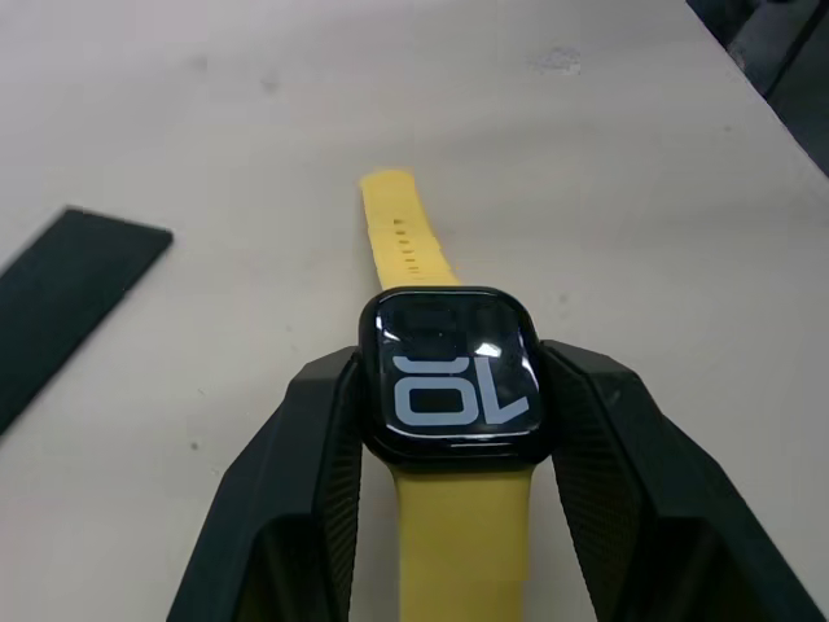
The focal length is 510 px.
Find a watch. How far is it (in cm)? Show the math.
Position in the image: (456, 420)
Opposite edges: (368, 397), (544, 394)
Apparent size = √((544 - 368)² + (397 - 394)²) = 176 px
Physical size ≈ 3.1 cm
Depth = focal length · physical size / apparent size = 510 · 3.1 / 176 = 9.0 cm
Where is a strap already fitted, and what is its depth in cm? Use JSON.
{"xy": [461, 521], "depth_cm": 8.1}
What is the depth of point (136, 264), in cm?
18.2
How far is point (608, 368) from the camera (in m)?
0.08
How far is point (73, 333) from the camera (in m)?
0.17
